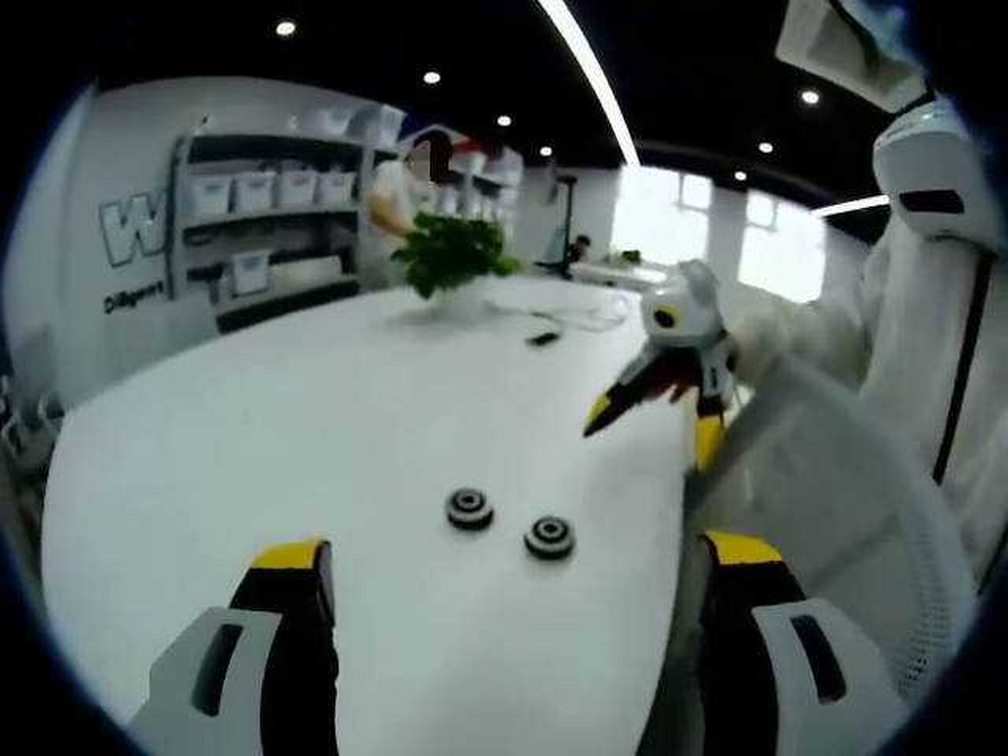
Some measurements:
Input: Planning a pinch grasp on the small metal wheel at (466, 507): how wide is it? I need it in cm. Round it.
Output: 4 cm
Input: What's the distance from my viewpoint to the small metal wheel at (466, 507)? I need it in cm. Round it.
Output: 28 cm
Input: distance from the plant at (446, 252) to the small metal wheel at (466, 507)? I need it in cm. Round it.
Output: 71 cm
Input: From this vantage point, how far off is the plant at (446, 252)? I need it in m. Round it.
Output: 0.81 m
